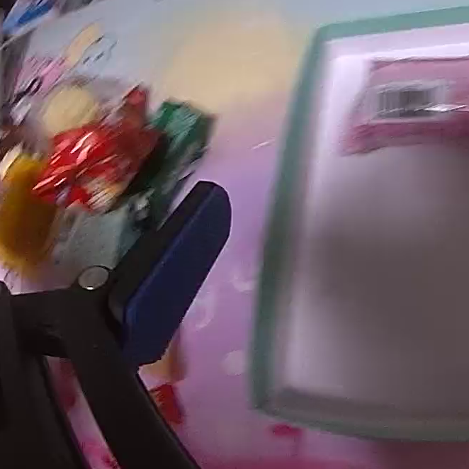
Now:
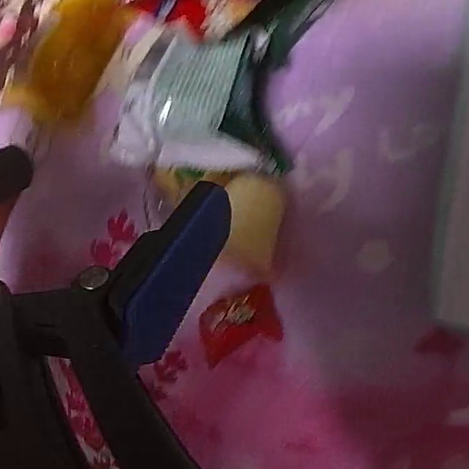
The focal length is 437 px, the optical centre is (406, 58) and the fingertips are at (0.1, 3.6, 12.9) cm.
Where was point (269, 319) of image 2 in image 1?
[173, 408]
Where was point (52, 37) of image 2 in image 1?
[6, 200]
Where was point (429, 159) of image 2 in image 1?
[267, 287]
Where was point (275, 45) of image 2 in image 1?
[154, 205]
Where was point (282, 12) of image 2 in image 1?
[154, 179]
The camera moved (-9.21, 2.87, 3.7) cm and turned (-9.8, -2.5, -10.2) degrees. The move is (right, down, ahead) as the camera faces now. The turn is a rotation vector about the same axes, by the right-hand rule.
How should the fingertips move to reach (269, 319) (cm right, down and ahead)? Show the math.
Match in image 1: (173, 408)
Lens distortion: too large to triangulate
Estimated depth ≈ 15.3 cm
Right of the camera ≈ -5.8 cm
Down from the camera ≈ 11.0 cm
From the fingertips = (right, down, depth) - fingertips = (-5.8, 11.0, 15.3) - (0.1, 3.6, 12.9) = (-5.9, 7.4, 2.4) cm
If I closed now, would that point be between the fingertips? no
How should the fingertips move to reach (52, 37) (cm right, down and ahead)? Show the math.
Match in image 1: (6, 200)
Lens distortion: too large to triangulate
Estimated depth ≈ 19.5 cm
Right of the camera ≈ -21.0 cm
Down from the camera ≈ -1.2 cm
From the fingertips = (right, down, depth) - fingertips = (-21.0, -1.2, 19.5) - (0.1, 3.6, 12.9) = (-21.1, -4.8, 6.6) cm
If I closed now, would that point be between the fingertips? no
